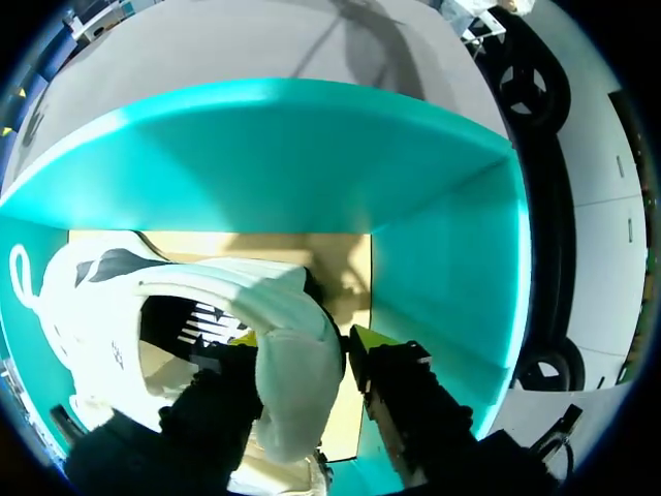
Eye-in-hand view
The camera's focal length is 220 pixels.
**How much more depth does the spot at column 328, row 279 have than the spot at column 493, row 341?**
118 mm

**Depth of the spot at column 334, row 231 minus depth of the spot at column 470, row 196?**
98 mm

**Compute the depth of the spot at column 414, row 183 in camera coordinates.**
75 mm

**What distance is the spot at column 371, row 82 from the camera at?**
197 mm

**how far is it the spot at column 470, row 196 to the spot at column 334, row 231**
110 mm

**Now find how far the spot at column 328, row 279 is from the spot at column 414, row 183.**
113 mm

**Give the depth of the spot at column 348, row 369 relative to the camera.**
169 mm

